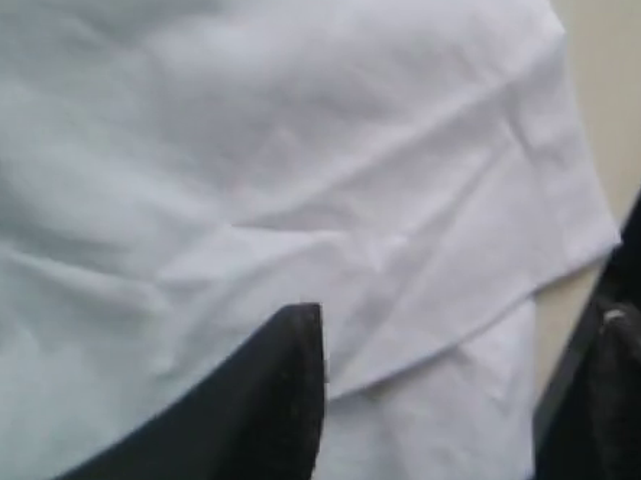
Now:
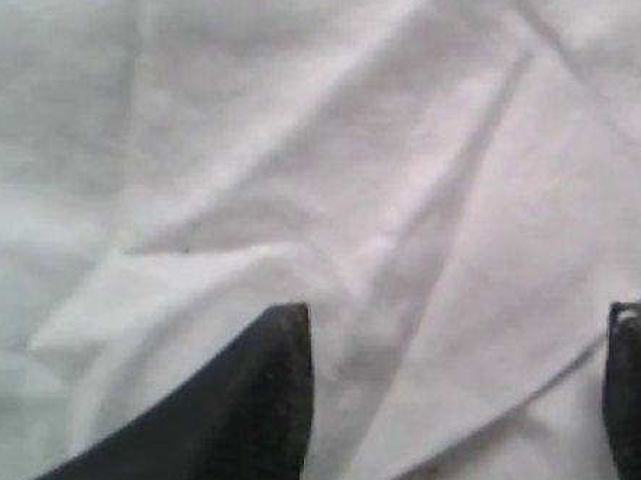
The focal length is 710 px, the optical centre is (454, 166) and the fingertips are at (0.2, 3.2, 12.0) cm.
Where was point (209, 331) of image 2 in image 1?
[280, 281]
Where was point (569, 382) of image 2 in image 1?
[487, 333]
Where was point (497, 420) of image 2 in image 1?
[440, 351]
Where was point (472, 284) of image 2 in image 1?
[446, 269]
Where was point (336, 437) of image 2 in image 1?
[341, 353]
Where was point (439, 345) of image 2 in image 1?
[417, 304]
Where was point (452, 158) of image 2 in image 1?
[452, 195]
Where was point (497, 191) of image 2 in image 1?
[472, 217]
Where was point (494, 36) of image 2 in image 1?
[492, 132]
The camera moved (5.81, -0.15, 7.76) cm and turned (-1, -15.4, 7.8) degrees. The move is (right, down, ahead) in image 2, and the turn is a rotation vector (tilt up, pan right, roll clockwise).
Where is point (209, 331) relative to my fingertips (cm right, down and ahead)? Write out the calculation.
In image 1: (280, 281)
Lens distortion: small
Without the rotation = (280, 281) rotated by (1, 15.4, -7.8) degrees = (490, 275)
Shift in x = 490 - 209 = 281 px
Pixels from centre = 490 - 454 = 36 px
Depth = (focal length * move right - pixels from centre * move ahead) / shift = (710 * 5.81 - 36 * 7.76) / 281 = (4125.1 - 279.36) / 281 = 3845.74 / 281 = 13.7 cm
Right of the camera = (x - centre x) * depth / focal length = (209 - 454) * 13.7 / 710 = -4.7 cm
Down from the camera = (y - centre y) * depth / focal length = (331 - 166) * 13.7 / 710 = 3.2 cm
Offset = (right, down, depth) - fingertips = (-4.7, 3.2, 13.7) - (0.2, 3.2, 12.0) = (-4.9, 0.0, 1.7) cm
Would closing now pinch that exact spot? no
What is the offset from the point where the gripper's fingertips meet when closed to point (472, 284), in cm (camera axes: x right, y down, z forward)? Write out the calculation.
In image 1: (446, 269)
Lens distortion: small
Without the rotation = (446, 269) rotated by (1, 15.4, -7.8) degrees = (654, 247)
Shift in x = 654 - 472 = 182 px
Pixels from centre = 654 - 454 = 200 px
Depth = (focal length * move right - pixels from centre * move ahead) / shift = (710 * 5.81 - 200 * 7.76) / 182 = (4125.1 - 1552) / 182 = 2573.1 / 182 = 14.1 cm
Right of the camera = (x - centre x) * depth / focal length = (472 - 454) * 14.1 / 710 = 0.4 cm
Down from the camera = (y - centre y) * depth / focal length = (284 - 166) * 14.1 / 710 = 2.3 cm
Offset = (right, down, depth) - fingertips = (0.4, 2.3, 14.1) - (0.2, 3.2, 12.0) = (0.2, -0.9, 2.1) cm
Would closing now pinch that exact spot? no
